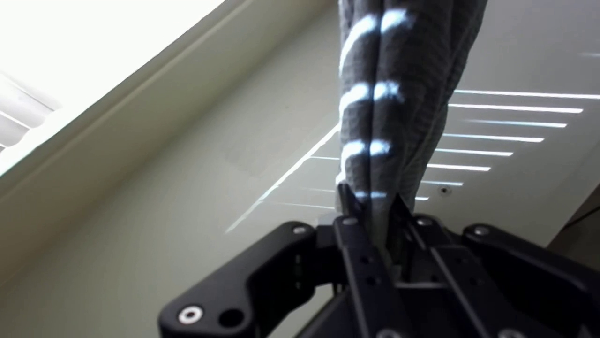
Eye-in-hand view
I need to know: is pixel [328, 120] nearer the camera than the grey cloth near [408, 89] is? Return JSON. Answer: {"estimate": false}
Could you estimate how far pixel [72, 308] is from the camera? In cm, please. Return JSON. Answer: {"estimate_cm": 31.9}
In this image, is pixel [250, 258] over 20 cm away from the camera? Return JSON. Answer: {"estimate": false}
